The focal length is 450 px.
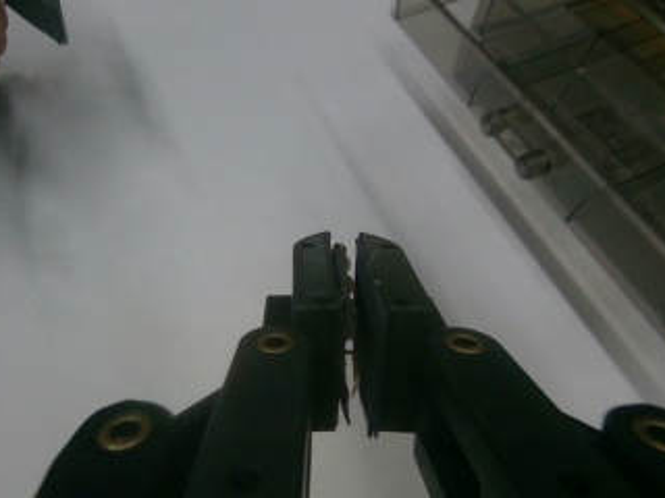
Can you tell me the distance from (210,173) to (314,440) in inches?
6.64

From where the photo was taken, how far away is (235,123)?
0.988 feet

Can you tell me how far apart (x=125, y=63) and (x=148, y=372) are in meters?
0.234

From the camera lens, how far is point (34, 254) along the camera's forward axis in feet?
0.806

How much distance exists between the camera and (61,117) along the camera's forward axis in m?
0.294

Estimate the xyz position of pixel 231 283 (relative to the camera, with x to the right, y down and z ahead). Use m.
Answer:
(-0.056, 0.019, 0.246)

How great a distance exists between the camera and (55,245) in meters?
0.249

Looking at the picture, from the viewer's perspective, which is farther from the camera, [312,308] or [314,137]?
[314,137]

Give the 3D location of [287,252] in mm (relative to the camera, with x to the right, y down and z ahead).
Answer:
(-26, 2, 257)

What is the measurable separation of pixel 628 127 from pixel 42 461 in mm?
319

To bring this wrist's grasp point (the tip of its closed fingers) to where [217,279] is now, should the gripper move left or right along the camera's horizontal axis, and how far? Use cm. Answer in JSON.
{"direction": "left", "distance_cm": 6.4}

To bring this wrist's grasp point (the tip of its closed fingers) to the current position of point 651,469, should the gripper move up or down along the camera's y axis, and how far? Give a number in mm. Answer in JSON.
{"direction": "down", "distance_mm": 18}

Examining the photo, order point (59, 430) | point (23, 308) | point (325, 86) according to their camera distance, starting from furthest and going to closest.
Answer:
point (325, 86)
point (23, 308)
point (59, 430)

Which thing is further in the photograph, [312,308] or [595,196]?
[595,196]

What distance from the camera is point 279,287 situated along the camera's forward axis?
9.71 inches

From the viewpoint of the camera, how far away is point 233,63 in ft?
1.079

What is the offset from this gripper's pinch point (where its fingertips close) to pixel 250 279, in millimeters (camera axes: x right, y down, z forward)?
(-46, 10, 135)

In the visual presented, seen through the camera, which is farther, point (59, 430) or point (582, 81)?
point (582, 81)

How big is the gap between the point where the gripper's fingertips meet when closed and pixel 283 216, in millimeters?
161

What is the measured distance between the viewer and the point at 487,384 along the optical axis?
0.064m

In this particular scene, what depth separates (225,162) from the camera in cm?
28.5

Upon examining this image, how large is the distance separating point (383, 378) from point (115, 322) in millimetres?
196

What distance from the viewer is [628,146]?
231mm

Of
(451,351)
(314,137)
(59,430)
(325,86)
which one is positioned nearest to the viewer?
(451,351)

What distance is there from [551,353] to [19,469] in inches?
10.35

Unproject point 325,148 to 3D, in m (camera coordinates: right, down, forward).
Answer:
(-0.005, -0.066, 0.295)
